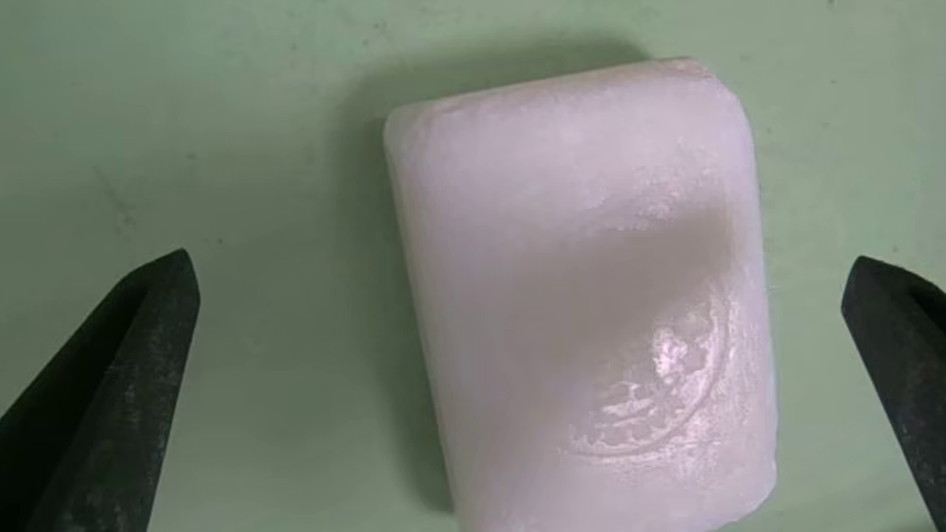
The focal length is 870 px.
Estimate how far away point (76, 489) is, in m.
0.080
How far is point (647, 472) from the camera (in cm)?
15.3
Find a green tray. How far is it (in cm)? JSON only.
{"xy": [12, 54], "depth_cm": 14.7}
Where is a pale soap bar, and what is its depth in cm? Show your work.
Location: (576, 182)
Edge pixels: (425, 351), (765, 288)
Apparent size = √((765 - 425)² + (351 - 288)²) = 346 px
Actual size ≈ 6.0 cm
Distance from the camera = focal length × actual size / apparent size = 870 × 6.0 / 346 = 15.1 cm
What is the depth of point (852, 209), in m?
0.178
